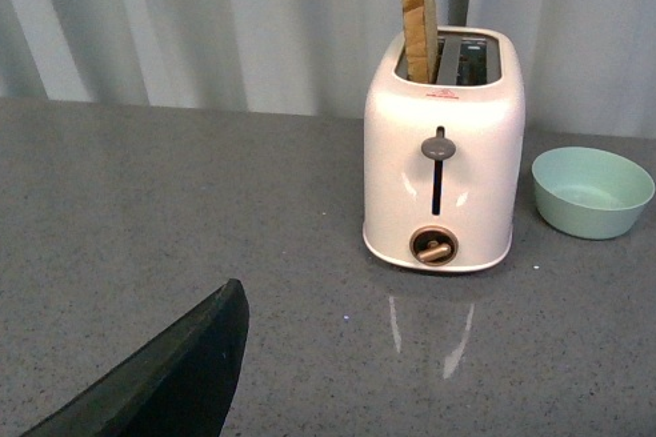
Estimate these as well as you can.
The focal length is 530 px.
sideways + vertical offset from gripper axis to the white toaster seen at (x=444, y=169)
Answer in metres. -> 0.019 metres right and 0.114 metres down
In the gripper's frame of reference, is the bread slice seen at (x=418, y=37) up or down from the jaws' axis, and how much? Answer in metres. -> 0.038 metres down
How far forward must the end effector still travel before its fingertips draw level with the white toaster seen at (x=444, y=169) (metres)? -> 0.270 metres
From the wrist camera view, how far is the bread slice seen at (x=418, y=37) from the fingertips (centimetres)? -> 35.5 centimetres
